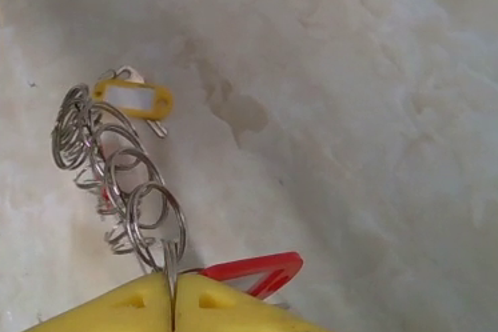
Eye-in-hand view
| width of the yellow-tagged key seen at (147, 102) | 2.1 centimetres. |
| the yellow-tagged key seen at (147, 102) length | 4.9 centimetres. |
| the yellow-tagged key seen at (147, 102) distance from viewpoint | 31.6 centimetres. |
